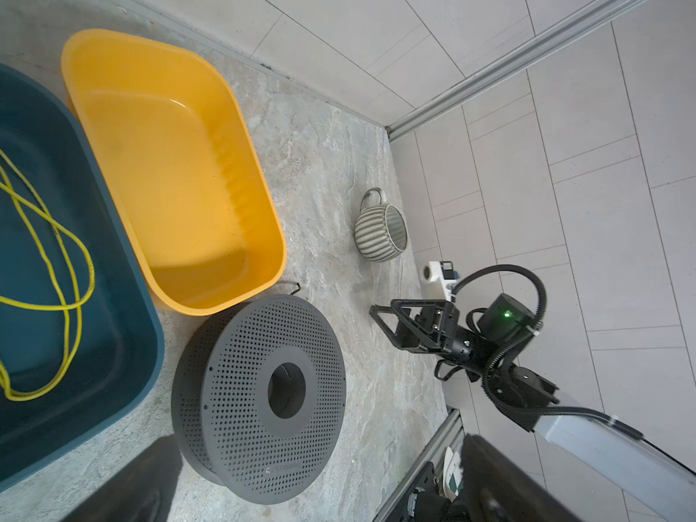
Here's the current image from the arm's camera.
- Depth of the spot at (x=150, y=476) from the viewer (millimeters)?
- ~70 millimeters
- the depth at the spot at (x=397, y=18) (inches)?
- ~20.6 inches
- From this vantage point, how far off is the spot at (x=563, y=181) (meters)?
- ~0.684 meters
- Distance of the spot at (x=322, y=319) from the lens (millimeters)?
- ~381 millimeters
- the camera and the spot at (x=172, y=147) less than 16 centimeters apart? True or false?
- False
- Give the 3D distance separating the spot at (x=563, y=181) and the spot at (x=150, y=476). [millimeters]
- ~815 millimeters
